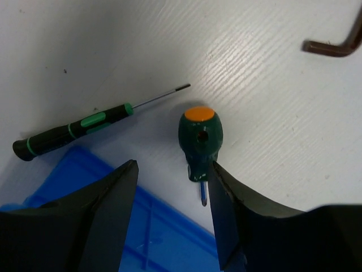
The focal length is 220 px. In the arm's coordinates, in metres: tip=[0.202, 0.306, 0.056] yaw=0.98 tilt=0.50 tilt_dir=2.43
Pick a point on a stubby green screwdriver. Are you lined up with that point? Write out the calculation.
Stubby green screwdriver: pixel (201, 138)
Spot straight below the gripper: (170, 139)
Error right in the image ≈ 0.021 m
Error up in the image ≈ 0.013 m
Image right, in the arm's axes = (cos(yaw), sin(yaw)) = (cos(0.98), sin(0.98)) = (0.557, 0.830)
Image up, in the arm's axes = (-sin(yaw), cos(yaw)) = (-0.830, 0.557)
Move = error right × image right + error up × image up = 0.021 × (0.557, 0.830) + 0.013 × (-0.830, 0.557) = (0.001, 0.025) m
New position = tip + move = (0.202, 0.306) + (0.001, 0.025) = (0.203, 0.331) m
Length of the move = √(0.001² + 0.025²) = 0.025 m
Lined up (within 0.02 m)? 0.025 ≥ 0.02, so no
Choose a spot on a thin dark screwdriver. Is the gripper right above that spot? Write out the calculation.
Thin dark screwdriver: pixel (76, 128)
Spot straight below the gripper: (170, 139)
Error right in the image ≈ -0.073 m
Error up in the image ≈ 0.014 m
Image right, in the arm's axes = (cos(yaw), sin(yaw)) = (cos(0.98), sin(0.98)) = (0.557, 0.830)
Image up, in the arm's axes = (-sin(yaw), cos(yaw)) = (-0.830, 0.557)
Move = error right × image right + error up × image up = -0.073 × (0.557, 0.830) + 0.014 × (-0.830, 0.557) = (-0.052, -0.053) m
New position = tip + move = (0.202, 0.306) + (-0.052, -0.053) = (0.150, 0.253) m
Length of the move = √((-0.052)² + (-0.053)²) = 0.074 m
Lined up (within 0.02 m)? 0.074 ≥ 0.02, so no
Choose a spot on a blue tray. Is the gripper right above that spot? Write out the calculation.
Blue tray: pixel (141, 227)
Spot straight below the gripper: (170, 139)
Error right in the image ≈ -0.024 m
Error up in the image ≈ -0.052 m
Image right, in the arm's axes = (cos(yaw), sin(yaw)) = (cos(0.98), sin(0.98)) = (0.557, 0.830)
Image up, in the arm's axes = (-sin(yaw), cos(yaw)) = (-0.830, 0.557)
Move = error right × image right + error up × image up = -0.024 × (0.557, 0.830) + (-0.052) × (-0.830, 0.557) = (0.030, -0.049) m
New position = tip + move = (0.202, 0.306) + (0.030, -0.049) = (0.232, 0.257) m
Length of the move = √(0.030² + (-0.049)²) = 0.057 m
Lined up (within 0.02 m)? 0.057 ≥ 0.02, so no
